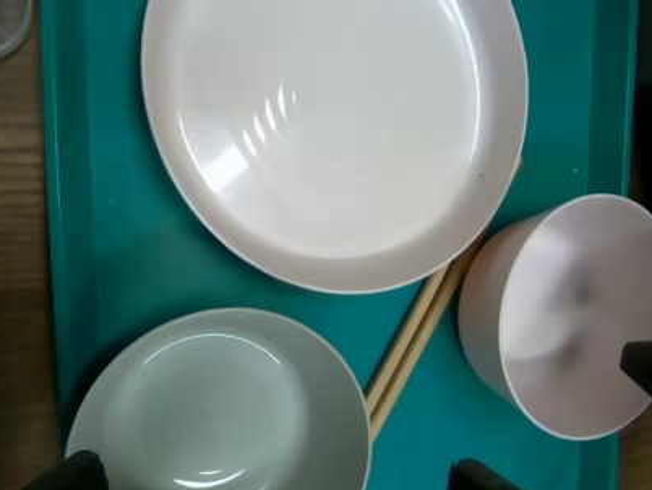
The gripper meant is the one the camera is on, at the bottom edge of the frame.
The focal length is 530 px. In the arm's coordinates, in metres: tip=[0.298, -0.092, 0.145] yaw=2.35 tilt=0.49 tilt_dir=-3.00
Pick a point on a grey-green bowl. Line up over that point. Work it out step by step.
Grey-green bowl: pixel (221, 430)
Going straight down, the gripper lands at: (176, 349)
Gap right in the image ~ 0.021 m
Gap up in the image ~ -0.039 m
Image right, in the arm's axes = (cos(yaw), sin(yaw)) = (cos(2.35), sin(2.35)) = (-0.703, 0.711)
Image up, in the arm's axes = (-sin(yaw), cos(yaw)) = (-0.711, -0.703)
Move = gap right * image right + gap up * image up = 0.021 * (-0.703, 0.711) + (-0.039) * (-0.711, -0.703) = (0.013, 0.042) m
New position = tip + move = (0.298, -0.092) + (0.013, 0.042) = (0.311, -0.050) m
Distance to move = sqrt(0.013**2 + 0.042**2) = 0.044 m
Lined up already (within 0.02 m)? 0.044 >= 0.02, so no
